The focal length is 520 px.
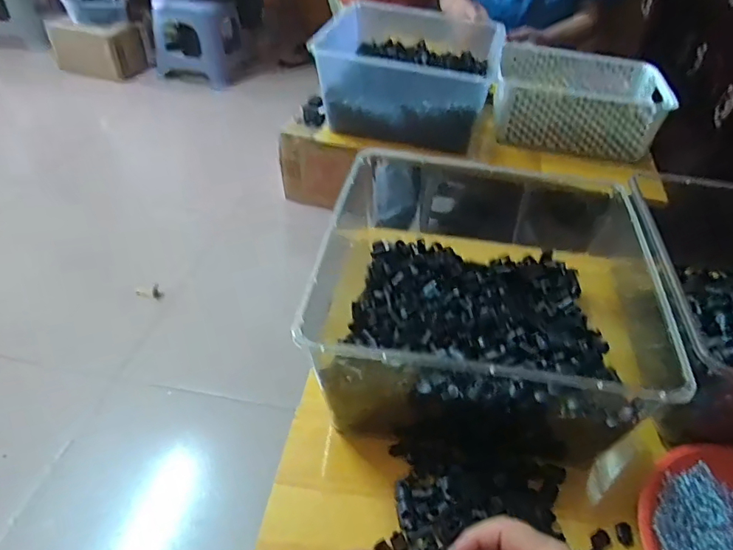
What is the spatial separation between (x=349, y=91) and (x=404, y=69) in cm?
10.7

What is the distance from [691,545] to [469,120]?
2.159 ft

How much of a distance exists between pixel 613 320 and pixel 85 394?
1.062 meters

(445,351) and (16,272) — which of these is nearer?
(445,351)

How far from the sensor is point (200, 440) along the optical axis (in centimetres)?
124.1

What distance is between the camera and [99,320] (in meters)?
1.313

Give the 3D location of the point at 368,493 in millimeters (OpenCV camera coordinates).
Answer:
(3, 189, 447)

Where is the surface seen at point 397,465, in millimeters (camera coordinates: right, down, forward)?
(29, 170, 459)

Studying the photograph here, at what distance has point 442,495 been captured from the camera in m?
0.429

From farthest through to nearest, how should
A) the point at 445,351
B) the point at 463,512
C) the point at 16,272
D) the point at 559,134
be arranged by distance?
the point at 16,272 → the point at 559,134 → the point at 445,351 → the point at 463,512

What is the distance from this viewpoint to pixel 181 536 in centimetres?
110.9

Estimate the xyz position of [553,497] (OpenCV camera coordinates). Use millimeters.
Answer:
(165, 196, 439)

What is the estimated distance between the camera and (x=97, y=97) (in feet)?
8.207

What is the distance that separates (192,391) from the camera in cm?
126.7

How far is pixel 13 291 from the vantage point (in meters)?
1.403

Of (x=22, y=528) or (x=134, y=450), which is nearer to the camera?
(x=22, y=528)

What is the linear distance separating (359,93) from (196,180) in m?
1.879

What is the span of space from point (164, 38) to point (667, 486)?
2528 millimetres

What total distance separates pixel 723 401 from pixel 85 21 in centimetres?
278.3

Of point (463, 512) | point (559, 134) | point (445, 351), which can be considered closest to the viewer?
point (463, 512)

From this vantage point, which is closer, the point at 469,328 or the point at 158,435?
the point at 469,328

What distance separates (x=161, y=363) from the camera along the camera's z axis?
1253 mm

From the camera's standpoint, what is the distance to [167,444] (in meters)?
1.199
